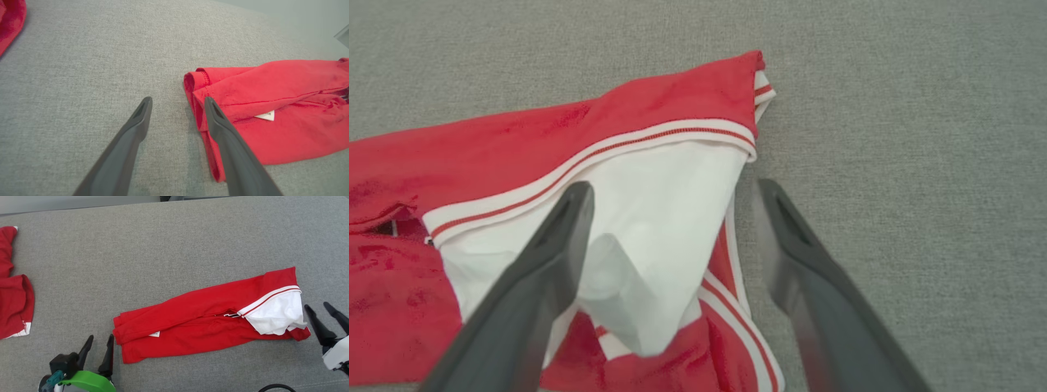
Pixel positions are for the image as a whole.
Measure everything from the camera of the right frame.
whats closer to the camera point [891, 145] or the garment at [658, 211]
The garment at [658, 211].
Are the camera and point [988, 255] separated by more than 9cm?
Yes.
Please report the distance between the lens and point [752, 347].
15.3cm.
